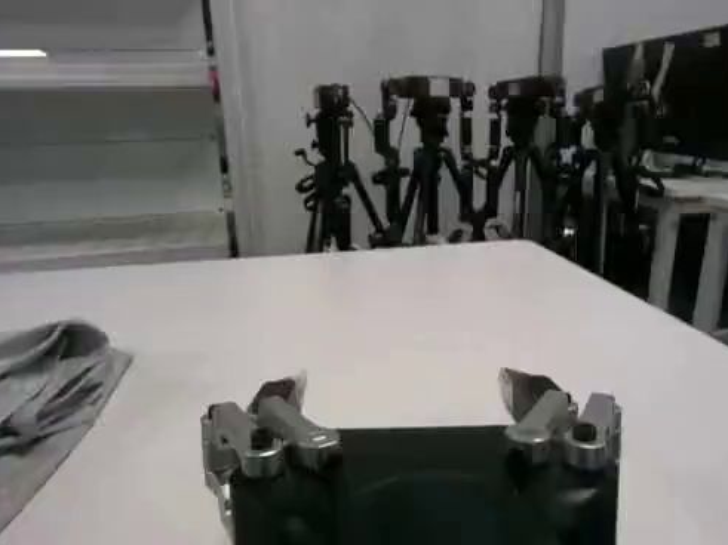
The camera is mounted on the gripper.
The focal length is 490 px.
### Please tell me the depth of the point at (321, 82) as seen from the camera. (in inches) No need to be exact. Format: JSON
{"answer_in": 63}

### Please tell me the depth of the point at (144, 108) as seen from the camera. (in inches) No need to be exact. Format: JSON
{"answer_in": 53}

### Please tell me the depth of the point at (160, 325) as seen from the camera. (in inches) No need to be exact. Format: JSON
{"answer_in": 20}

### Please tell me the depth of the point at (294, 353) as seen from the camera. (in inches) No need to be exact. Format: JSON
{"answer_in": 17}

